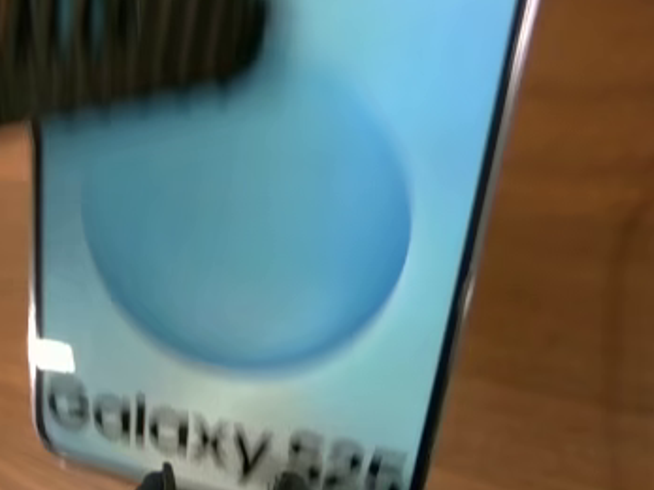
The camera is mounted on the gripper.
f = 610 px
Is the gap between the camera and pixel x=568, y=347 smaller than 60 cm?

Yes

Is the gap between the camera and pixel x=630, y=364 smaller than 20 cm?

No

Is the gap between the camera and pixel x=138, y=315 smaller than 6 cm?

No

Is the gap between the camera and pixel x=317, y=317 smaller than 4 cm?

No

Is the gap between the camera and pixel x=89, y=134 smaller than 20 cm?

Yes

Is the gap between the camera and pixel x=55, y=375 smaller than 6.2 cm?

No

